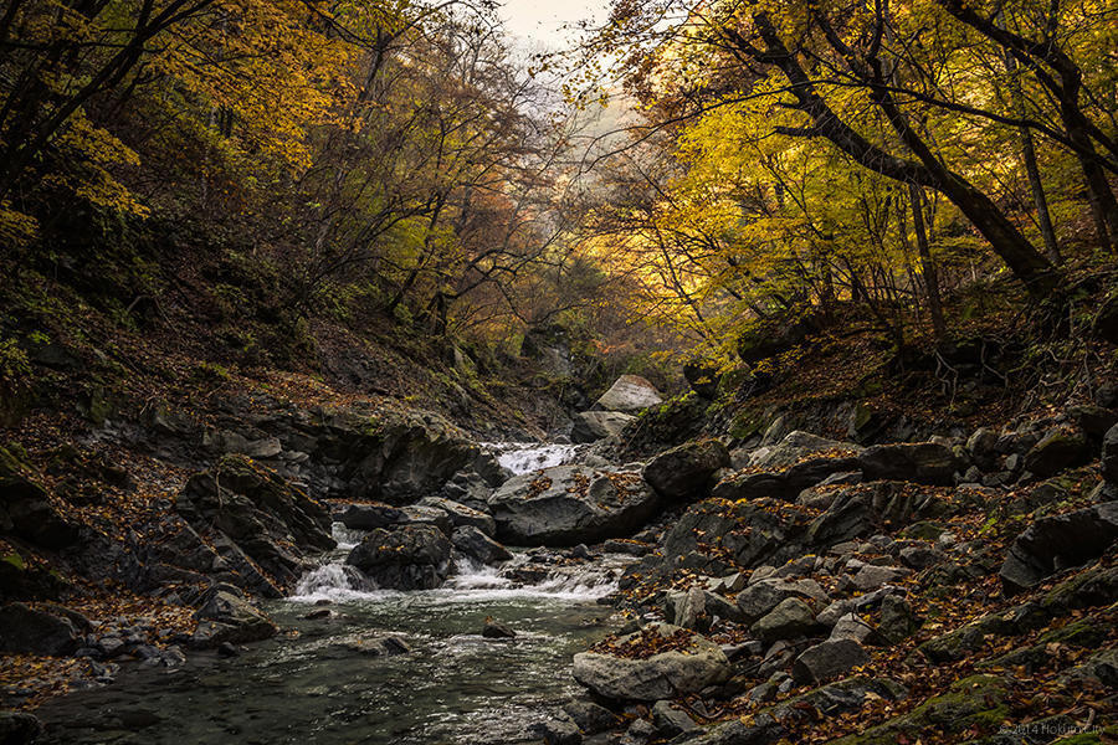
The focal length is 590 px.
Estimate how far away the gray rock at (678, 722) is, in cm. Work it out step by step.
Edges: (655, 702), (692, 735)
True span ≈ 33.6 cm
Span in the image = √((692 - 655)² + (735 - 702)²) = 50 px
Distance = focal length × true span / span in the image = 590 × 33.6 / 50 = 396.5 cm
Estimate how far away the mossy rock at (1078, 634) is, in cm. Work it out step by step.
Edges: (1042, 641), (1114, 624)
True span ≈ 35.9 cm
Span in the image = √((1114 - 1042)² + (641 - 624)²) = 74 px
Distance = focal length × true span / span in the image = 590 × 35.9 / 74 = 286.2 cm
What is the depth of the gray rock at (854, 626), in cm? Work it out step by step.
Edges: (830, 633), (874, 632)
True span ≈ 32.3 cm
Span in the image = √((874 - 830)² + (633 - 632)²) = 44 px
Distance = focal length × true span / span in the image = 590 × 32.3 / 44 = 433.1 cm
